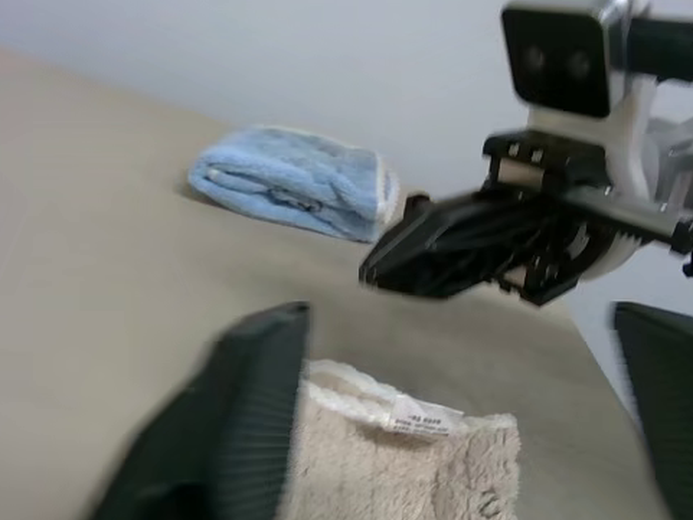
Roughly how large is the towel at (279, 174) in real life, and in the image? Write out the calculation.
Physical size ≈ 14.9 cm
Edges: (200, 156), (395, 202)
Apparent size = √((395 − 200)² + (202 − 156)²) = 200 px
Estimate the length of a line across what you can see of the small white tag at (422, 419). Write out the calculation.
Physical size ≈ 2.8 cm
Edges: (392, 411), (453, 428)
Apparent size = √((453 − 392)² + (428 − 411)²) = 63 px
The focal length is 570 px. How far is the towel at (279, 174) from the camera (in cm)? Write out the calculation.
Distance = focal length × physical size ÷ apparent size = 570 × 14.9 ÷ 200 = 42.5 cm
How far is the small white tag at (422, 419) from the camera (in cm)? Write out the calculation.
Distance = focal length × physical size ÷ apparent size = 570 × 2.8 ÷ 63 = 25.3 cm
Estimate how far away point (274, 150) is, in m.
0.433
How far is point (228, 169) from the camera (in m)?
0.403
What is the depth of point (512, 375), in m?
0.340
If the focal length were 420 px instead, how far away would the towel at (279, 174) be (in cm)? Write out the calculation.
Distance = focal length × physical size ÷ apparent size = 420 × 14.9 ÷ 200 = 31.3 cm
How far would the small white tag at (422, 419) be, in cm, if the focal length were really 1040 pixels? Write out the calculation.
Distance = focal length × physical size ÷ apparent size = 1040 × 2.8 ÷ 63 = 46.2 cm
